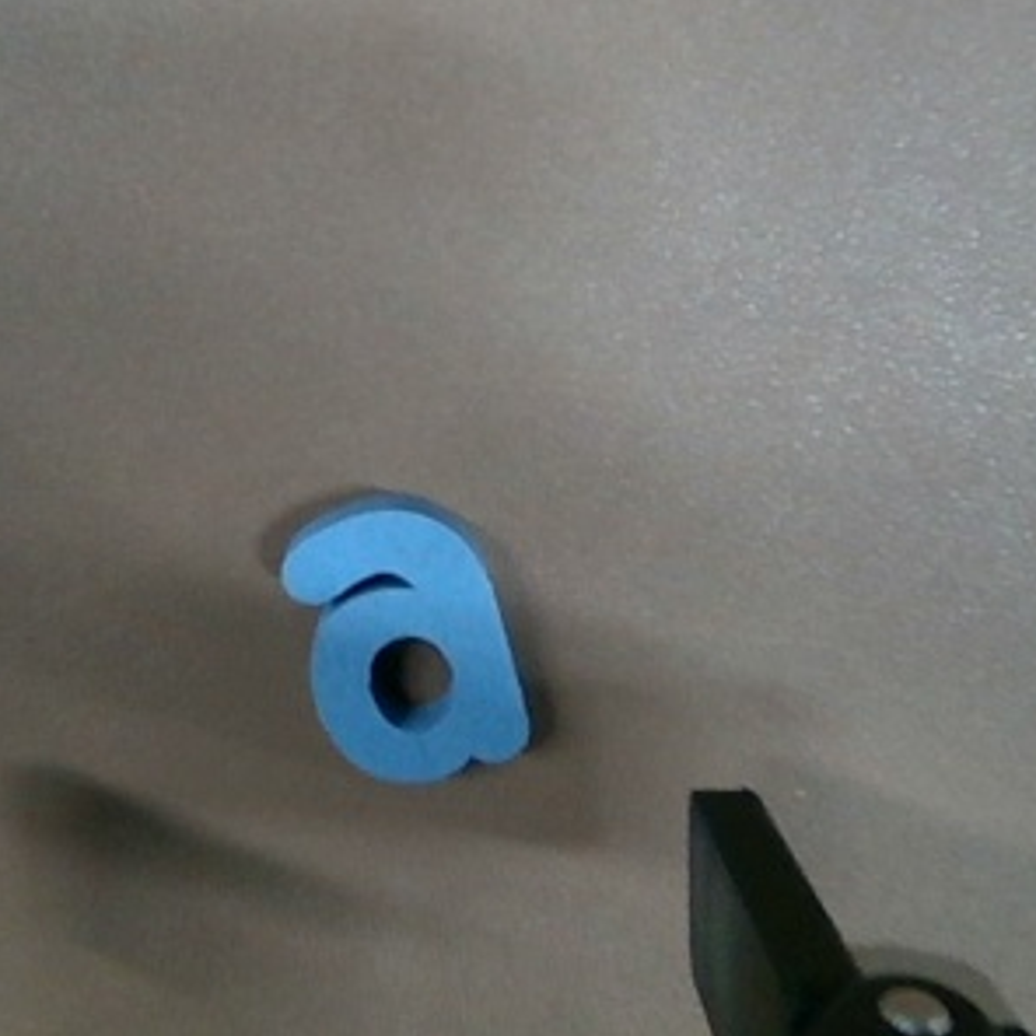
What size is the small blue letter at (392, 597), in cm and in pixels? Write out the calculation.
Actual span ≈ 3.5 cm
Edge pixels: (365, 498), (442, 778)
Span in the image = √((442 − 365)² + (778 − 498)²) = 290 px
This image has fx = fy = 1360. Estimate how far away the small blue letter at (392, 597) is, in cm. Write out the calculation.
Depth = focal length × actual span ÷ span in the image = 1360 × 3.5 ÷ 290 = 16.4 cm
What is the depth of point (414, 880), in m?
0.169
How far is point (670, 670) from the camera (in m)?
0.166
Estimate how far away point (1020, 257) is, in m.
0.160
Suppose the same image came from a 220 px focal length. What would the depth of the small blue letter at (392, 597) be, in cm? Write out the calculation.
Depth = focal length × actual span ÷ span in the image = 220 × 3.5 ÷ 290 = 2.7 cm
